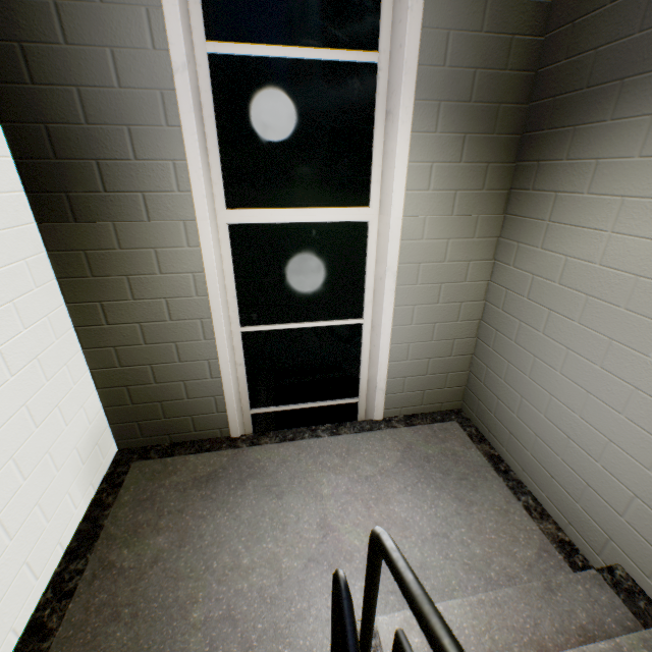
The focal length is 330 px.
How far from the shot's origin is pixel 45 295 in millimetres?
1915

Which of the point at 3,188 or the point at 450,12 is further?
the point at 450,12

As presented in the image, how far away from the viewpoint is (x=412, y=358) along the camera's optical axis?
108 inches

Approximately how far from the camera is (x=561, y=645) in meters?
1.41

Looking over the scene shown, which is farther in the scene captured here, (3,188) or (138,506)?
(138,506)

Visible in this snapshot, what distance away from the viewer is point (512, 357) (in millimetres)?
2367

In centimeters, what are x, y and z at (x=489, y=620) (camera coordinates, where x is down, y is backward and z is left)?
(135, -149, -75)

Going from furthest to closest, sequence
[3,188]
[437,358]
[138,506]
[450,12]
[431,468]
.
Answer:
[437,358], [431,468], [138,506], [450,12], [3,188]

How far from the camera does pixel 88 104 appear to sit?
66.9 inches

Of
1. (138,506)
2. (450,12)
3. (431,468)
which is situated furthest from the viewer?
(431,468)

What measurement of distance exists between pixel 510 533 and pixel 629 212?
1910 millimetres

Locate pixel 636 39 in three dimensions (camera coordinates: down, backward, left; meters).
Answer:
(-1.29, -1.46, -1.39)

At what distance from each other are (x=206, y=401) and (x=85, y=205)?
5.06 feet

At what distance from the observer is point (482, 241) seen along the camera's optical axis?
2414 millimetres

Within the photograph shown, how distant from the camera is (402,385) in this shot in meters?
2.86

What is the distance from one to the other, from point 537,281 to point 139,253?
8.34ft

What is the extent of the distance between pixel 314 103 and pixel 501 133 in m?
1.23

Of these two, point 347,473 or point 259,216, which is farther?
point 347,473

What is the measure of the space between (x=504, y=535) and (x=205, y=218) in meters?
2.69

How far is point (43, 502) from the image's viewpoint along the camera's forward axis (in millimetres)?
1782

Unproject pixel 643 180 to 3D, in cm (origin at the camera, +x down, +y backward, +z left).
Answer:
(-66, -148, -144)

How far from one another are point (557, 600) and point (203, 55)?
3355 mm

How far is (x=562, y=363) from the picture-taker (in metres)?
1.96
